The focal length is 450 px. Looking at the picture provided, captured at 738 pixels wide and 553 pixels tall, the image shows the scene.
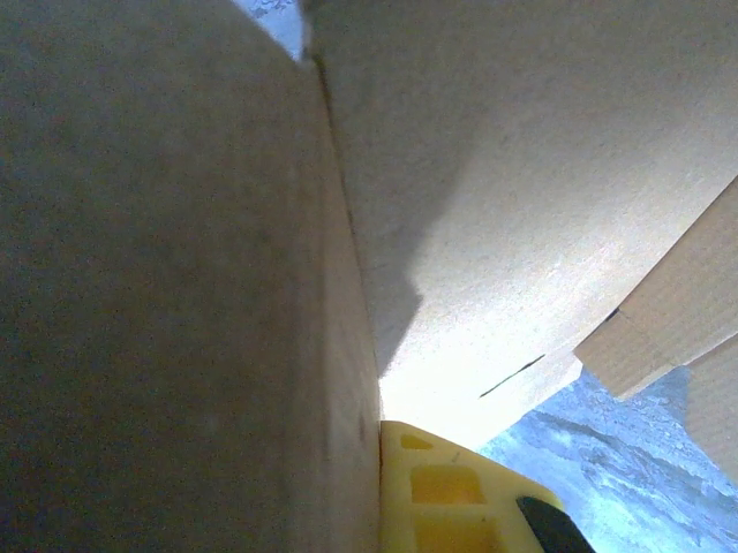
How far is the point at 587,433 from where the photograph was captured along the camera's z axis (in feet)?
1.084

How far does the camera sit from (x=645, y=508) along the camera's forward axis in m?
0.310

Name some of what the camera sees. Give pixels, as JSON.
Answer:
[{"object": "cardboard", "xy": [209, 255]}]

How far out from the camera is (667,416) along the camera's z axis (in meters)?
0.240

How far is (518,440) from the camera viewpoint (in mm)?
473

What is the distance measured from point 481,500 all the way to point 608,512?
384 mm

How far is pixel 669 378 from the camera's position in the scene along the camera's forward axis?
0.224m

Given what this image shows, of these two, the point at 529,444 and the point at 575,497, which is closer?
the point at 575,497

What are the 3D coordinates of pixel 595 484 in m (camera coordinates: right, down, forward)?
(0.181, 0.167, 0.359)

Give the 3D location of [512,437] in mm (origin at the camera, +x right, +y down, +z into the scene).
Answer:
(154, 174, 486)

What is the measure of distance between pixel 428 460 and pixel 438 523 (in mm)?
16

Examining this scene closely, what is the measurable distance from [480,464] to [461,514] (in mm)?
14

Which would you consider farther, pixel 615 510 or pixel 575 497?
pixel 575 497

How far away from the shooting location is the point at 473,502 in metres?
0.071

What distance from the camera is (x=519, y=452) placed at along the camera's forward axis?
1.603 ft

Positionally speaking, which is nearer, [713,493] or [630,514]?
[713,493]

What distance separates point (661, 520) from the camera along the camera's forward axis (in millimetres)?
299

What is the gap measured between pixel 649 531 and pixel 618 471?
0.050m
